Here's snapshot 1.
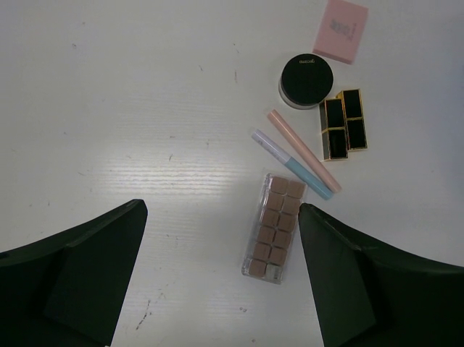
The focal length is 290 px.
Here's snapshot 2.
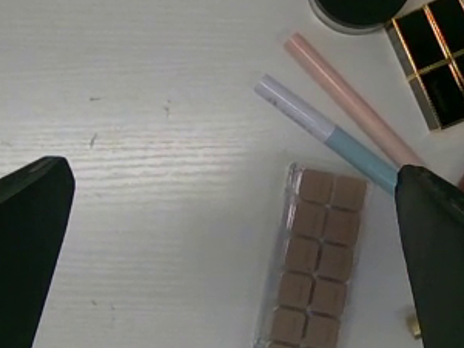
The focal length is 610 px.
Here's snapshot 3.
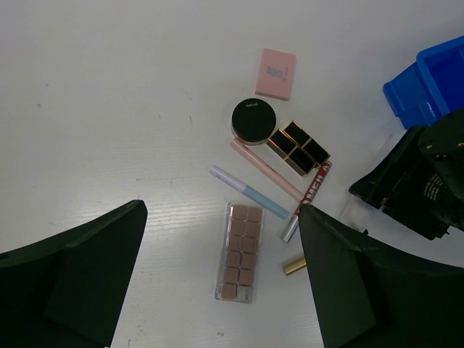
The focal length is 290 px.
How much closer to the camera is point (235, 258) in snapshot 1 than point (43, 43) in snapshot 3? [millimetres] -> 61 mm.
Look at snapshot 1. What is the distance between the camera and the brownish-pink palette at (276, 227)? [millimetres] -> ~347 mm.
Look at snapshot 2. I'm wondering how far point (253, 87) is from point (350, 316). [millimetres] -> ~153 mm.
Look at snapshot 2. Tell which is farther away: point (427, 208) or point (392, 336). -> Point (392, 336).
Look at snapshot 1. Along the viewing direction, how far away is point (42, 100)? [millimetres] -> ~366 mm.
